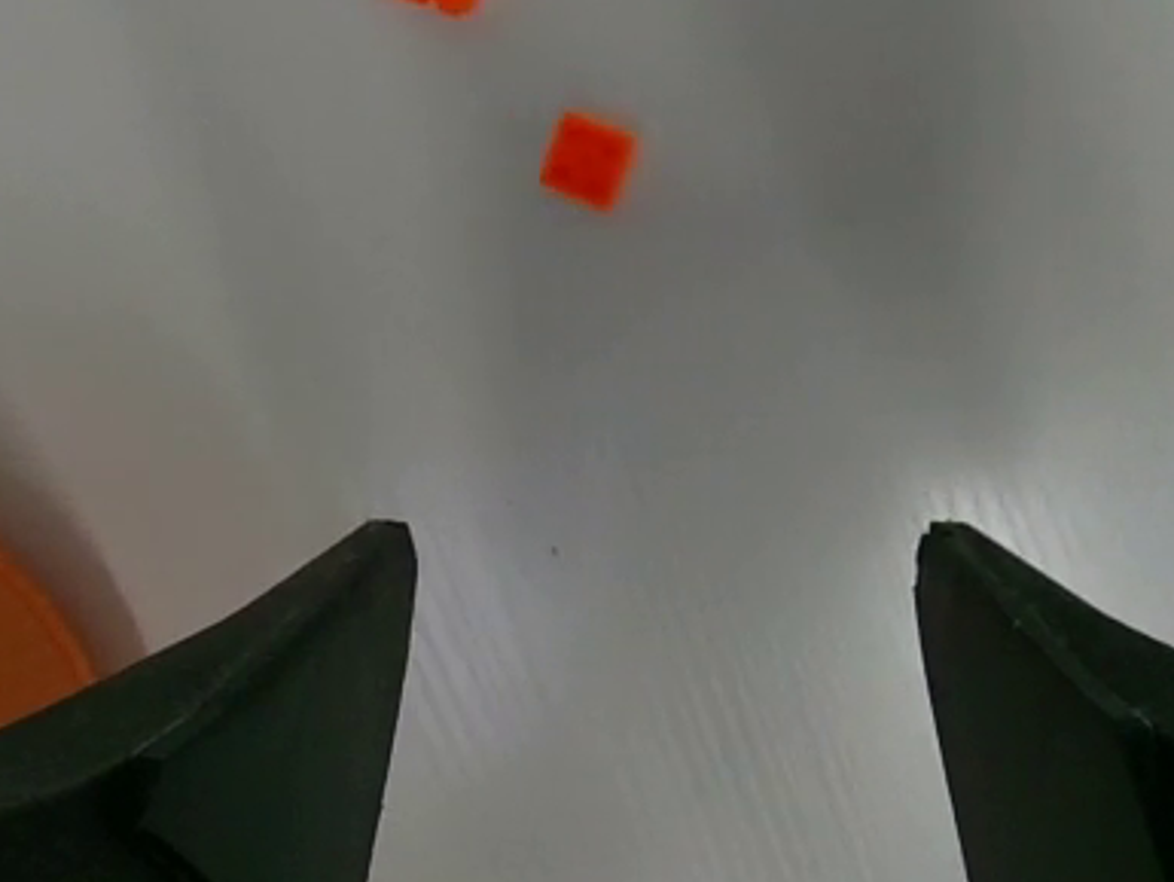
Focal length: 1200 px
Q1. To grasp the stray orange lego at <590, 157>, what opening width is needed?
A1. about 1.7 centimetres

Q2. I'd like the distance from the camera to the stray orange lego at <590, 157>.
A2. about 25.0 centimetres

